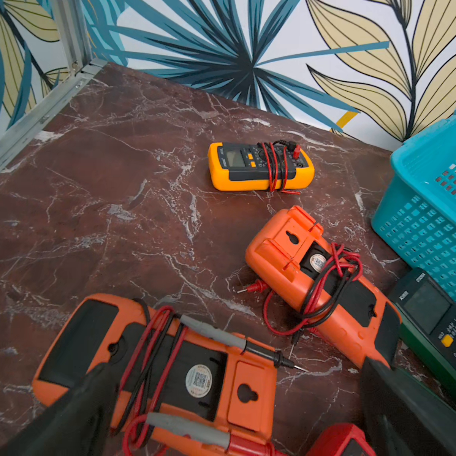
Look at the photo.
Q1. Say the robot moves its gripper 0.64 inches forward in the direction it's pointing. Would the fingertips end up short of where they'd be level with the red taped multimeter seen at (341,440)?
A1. yes

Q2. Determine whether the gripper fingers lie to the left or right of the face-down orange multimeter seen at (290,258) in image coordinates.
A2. left

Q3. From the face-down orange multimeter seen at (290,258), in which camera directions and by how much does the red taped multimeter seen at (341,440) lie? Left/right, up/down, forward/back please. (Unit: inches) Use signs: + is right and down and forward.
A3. 1.0, 4.5, -2.4

